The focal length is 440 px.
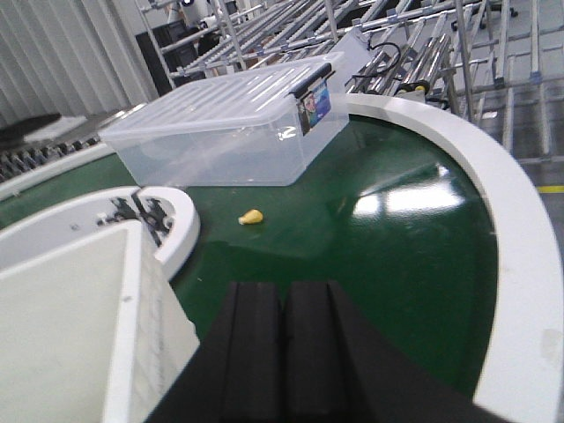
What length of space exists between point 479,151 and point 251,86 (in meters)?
0.557

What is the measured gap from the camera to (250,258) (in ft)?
2.353

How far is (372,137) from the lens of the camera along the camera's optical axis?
973 millimetres

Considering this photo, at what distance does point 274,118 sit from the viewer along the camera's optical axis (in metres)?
0.815

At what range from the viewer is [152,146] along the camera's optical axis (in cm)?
103.7

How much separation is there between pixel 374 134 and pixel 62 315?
730 millimetres

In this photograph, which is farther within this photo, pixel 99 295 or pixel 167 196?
pixel 167 196

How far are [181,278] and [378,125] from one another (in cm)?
57.6

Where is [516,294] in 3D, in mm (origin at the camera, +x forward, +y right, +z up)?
(436, 234, -96)

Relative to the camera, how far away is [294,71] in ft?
3.360

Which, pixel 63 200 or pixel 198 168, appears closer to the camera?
pixel 198 168

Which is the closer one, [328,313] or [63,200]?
[328,313]

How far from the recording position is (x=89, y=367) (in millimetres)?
492

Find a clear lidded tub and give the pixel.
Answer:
[226, 127]

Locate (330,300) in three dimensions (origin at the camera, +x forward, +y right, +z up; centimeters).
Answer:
(11.2, 1.3, -2.7)

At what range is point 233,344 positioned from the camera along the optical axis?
0.096 meters

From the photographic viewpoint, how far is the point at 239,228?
81.3 cm

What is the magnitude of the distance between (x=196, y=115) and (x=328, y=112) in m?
0.303
